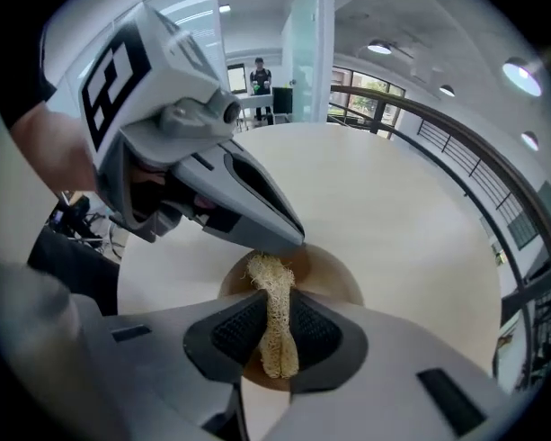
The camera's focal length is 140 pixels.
Could you work out the distance between pixel (x=204, y=176) and pixel (x=252, y=297)? Use cm. Number only.
8.7
I'd like to know which is nearer the camera: pixel (x=161, y=259) or pixel (x=212, y=175).
pixel (x=212, y=175)
From the camera, how far is pixel (x=347, y=134)? Use cm. Number only.
43.7
Estimate depth: pixel (x=204, y=176). Use cm. Number only.
6.5
how far is pixel (x=161, y=259) from pixel (x=212, y=175) in real life
Use cm. Number only.
21.9
Work out how far pixel (x=199, y=220) is from pixel (x=188, y=211). Use cm. Number only.
1.0
